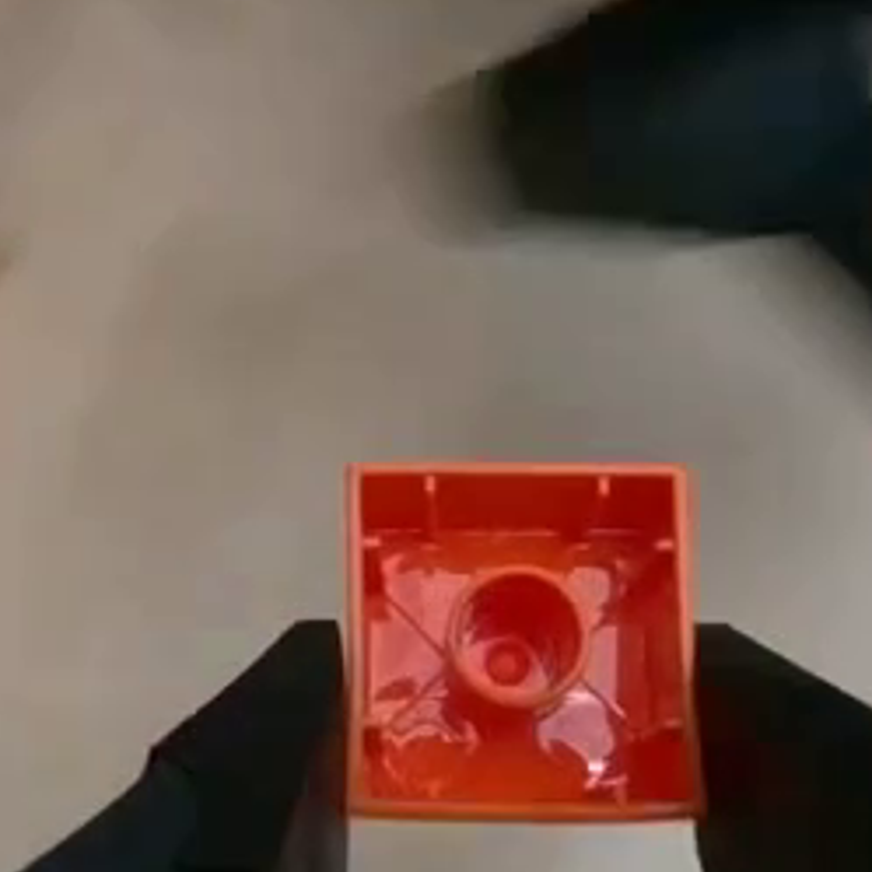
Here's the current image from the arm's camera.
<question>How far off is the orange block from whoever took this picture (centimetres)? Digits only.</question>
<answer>10.7</answer>
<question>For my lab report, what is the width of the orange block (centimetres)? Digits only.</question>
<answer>3.1</answer>
